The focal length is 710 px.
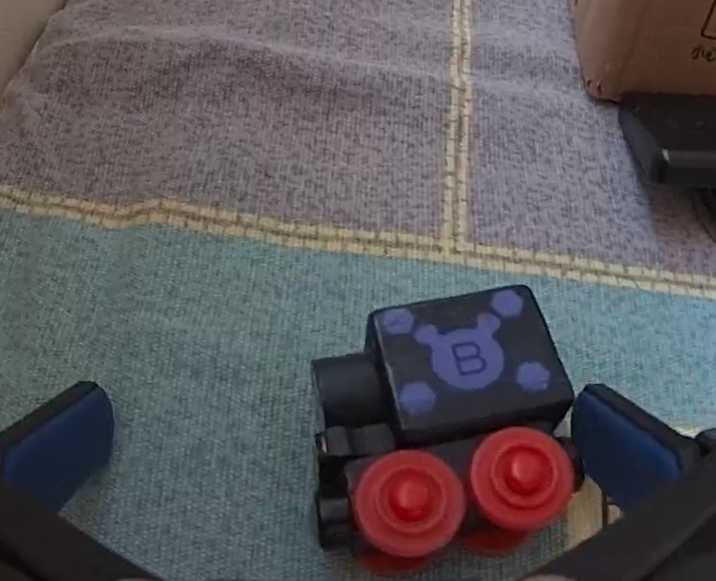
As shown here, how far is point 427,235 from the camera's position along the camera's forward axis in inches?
7.22

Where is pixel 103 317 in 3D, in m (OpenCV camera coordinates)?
(-0.062, 0.007, 0.165)

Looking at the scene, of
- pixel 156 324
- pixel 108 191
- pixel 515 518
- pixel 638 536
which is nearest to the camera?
pixel 638 536

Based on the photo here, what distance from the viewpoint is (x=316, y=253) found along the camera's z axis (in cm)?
17.8

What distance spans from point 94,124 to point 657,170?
0.522ft

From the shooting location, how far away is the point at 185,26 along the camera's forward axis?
0.213 meters

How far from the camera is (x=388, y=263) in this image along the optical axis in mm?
178

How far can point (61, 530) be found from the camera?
0.072 meters

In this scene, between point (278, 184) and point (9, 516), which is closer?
point (9, 516)

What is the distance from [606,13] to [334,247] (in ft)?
0.346

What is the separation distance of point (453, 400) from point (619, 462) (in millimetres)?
33

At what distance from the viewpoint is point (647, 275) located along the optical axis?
181 mm

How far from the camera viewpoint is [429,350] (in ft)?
0.444

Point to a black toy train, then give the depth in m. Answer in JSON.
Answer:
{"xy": [441, 430], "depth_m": 0.127}

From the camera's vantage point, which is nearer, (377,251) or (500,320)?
(500,320)

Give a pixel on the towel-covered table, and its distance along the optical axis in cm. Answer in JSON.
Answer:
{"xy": [303, 13], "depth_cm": 21.9}

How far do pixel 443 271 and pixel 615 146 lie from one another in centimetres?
7.4

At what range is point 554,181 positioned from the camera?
7.72 inches

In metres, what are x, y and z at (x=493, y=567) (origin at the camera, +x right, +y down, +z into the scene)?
(0.029, 0.059, 0.140)
